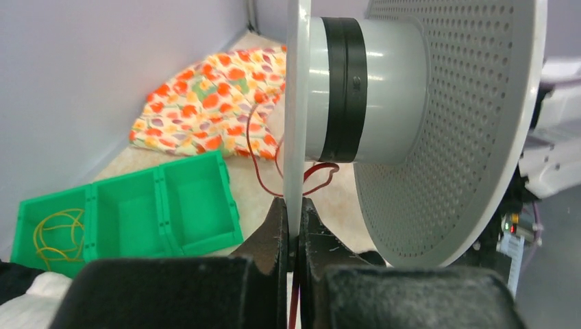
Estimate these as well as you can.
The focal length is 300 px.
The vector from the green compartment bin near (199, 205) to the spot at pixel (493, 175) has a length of 57.7 cm.
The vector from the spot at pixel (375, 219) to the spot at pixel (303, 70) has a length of 12.3 cm.
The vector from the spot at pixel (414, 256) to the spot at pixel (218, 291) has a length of 12.6 cm.
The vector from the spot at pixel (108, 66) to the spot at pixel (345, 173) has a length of 54.3 cm.
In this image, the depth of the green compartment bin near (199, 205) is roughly 60.4 cm.
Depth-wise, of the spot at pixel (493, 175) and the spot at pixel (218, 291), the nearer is the spot at pixel (218, 291).
